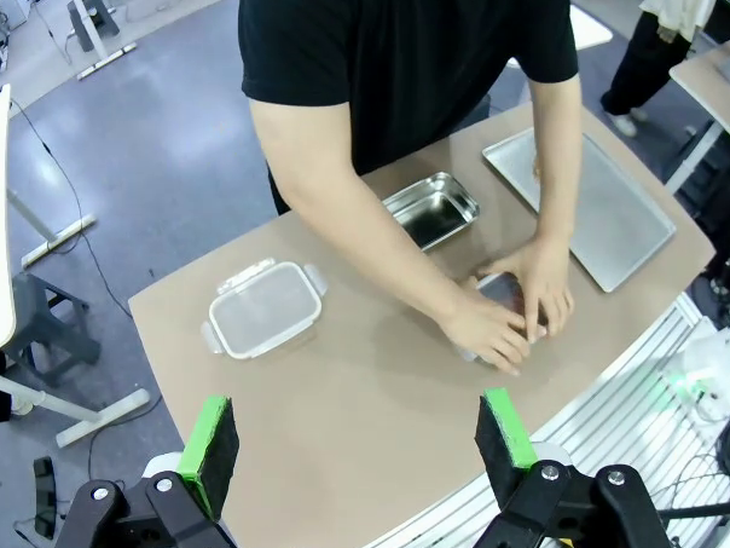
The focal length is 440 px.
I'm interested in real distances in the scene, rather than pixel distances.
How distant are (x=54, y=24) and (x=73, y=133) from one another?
222.1cm

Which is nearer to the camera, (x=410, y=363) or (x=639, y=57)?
(x=410, y=363)

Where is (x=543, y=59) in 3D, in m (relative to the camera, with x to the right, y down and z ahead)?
(0.295, -0.353, 0.624)

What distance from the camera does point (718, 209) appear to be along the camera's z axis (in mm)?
1917

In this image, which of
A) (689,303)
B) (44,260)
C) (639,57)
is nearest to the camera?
(689,303)

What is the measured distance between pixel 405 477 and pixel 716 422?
2.571 ft

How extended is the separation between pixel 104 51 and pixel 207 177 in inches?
67.97

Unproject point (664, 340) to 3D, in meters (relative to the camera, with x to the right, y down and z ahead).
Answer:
(0.721, 0.156, 0.876)

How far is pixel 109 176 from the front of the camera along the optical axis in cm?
206.8

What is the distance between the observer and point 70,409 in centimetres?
128.0

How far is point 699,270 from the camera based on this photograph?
80.9 centimetres

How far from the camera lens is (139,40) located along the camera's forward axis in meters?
2.73

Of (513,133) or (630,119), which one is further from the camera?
(630,119)

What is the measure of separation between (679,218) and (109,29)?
3.96 meters

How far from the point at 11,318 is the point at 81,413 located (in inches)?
30.00

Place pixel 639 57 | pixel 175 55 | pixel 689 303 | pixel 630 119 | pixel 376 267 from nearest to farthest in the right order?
1. pixel 376 267
2. pixel 689 303
3. pixel 639 57
4. pixel 630 119
5. pixel 175 55

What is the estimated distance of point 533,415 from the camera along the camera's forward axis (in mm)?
683

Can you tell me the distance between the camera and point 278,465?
25.46 inches

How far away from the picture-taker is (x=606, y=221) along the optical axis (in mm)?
860

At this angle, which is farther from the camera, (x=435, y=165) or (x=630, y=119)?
(x=630, y=119)

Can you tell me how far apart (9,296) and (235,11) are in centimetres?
291.0

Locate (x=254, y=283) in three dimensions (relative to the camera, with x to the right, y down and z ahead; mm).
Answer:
(-202, 17, 786)

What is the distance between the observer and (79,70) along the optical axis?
2599 millimetres
